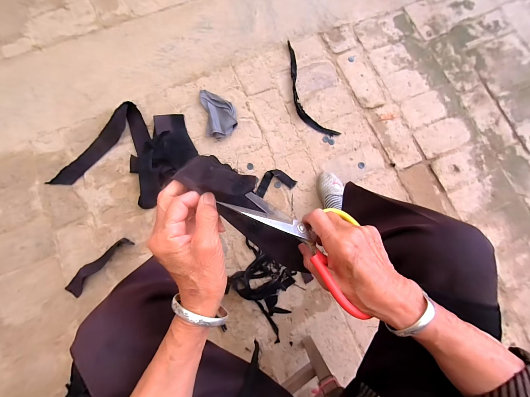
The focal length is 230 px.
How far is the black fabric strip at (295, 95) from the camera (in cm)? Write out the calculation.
Edges: (287, 41), (338, 135)
True size ≈ 38.1 cm
Size in the image = √((338 - 287)² + (135 - 41)²) = 107 px
Distance from the camera = focal length × true size / size in the image = 230 × 38.1 / 107 = 81.9 cm
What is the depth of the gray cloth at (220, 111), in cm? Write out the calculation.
Edges: (204, 89), (217, 139)
True size ≈ 17.3 cm
Size in the image = √((217 - 204)² + (139 - 89)²) = 52 px
Distance from the camera = focal length × true size / size in the image = 230 × 17.3 / 52 = 76.5 cm
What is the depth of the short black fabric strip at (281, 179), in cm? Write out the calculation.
Edges: (256, 193), (296, 181)
True size ≈ 14.0 cm
Size in the image = √((296 - 256)² + (193 - 181)²) = 42 px
Distance from the camera = focal length × true size / size in the image = 230 × 14.0 / 42 = 76.7 cm
